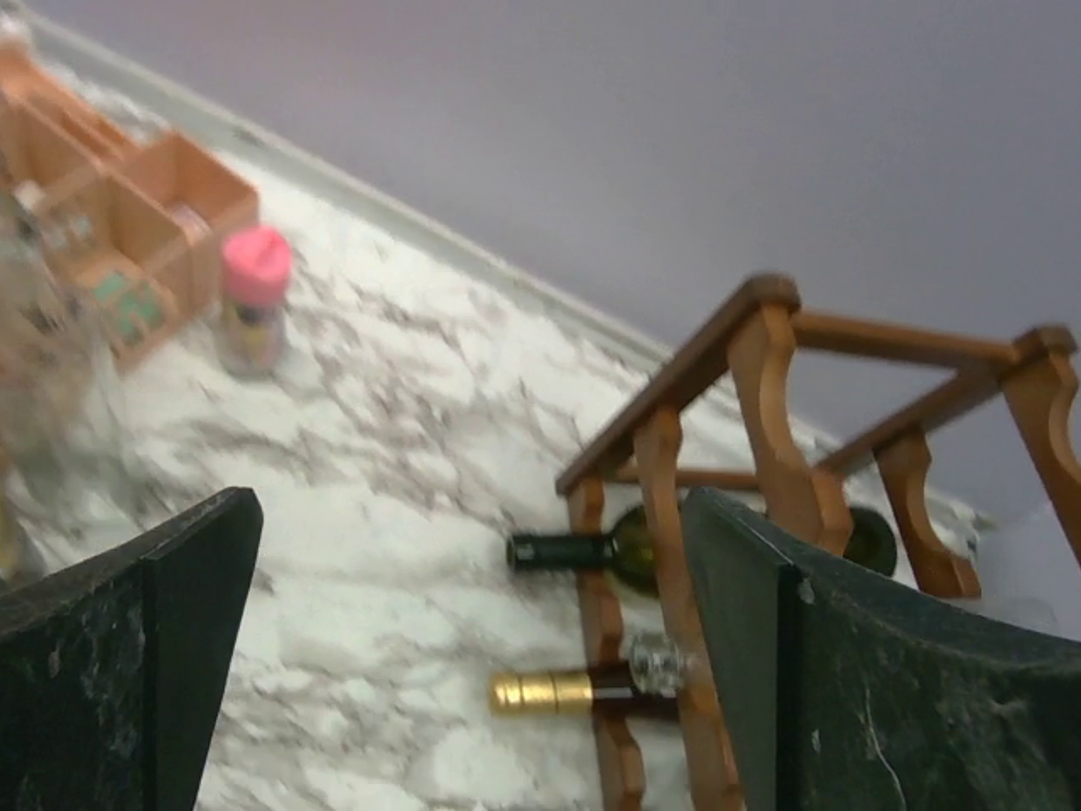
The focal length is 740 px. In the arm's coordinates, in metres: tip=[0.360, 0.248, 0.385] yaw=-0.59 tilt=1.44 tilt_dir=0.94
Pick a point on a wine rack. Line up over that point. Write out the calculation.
Wine rack: pixel (745, 342)
Going straight down, the gripper lands at: (310, 747)
Error right in the image: about 0.178 m
Error up in the image: about 0.170 m
Image right, in the arm's axes = (cos(yaw), sin(yaw)) = (cos(-0.59), sin(-0.59)) = (0.831, -0.556)
Image up, in the arm's axes = (-sin(yaw), cos(yaw)) = (0.556, 0.831)
Move = error right * image right + error up * image up = 0.178 * (0.831, -0.556) + 0.170 * (0.556, 0.831) = (0.242, 0.042) m
Target = tip + move = (0.360, 0.248) + (0.242, 0.042) = (0.602, 0.290) m
Distance to move = sqrt(0.242^2 + 0.042^2) = 0.246 m
Already lined up (within 0.02 m)? 0.246 >= 0.02, so no
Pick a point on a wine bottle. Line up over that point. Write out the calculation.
Wine bottle: pixel (537, 691)
Going straight down, the gripper lands at: (310, 747)
Error right in the image: about 0.132 m
Error up in the image: about 0.032 m
Image right, in the arm's axes = (cos(yaw), sin(yaw)) = (cos(-0.59), sin(-0.59)) = (0.831, -0.556)
Image up, in the arm's axes = (-sin(yaw), cos(yaw)) = (0.556, 0.831)
Move = error right * image right + error up * image up = 0.132 * (0.831, -0.556) + 0.032 * (0.556, 0.831) = (0.127, -0.047) m
Target = tip + move = (0.360, 0.248) + (0.127, -0.047) = (0.487, 0.201) m
Distance to move = sqrt(0.127^2 + (-0.047)^2) = 0.135 m
Already lined up (within 0.02 m)? 0.135 >= 0.02, so no
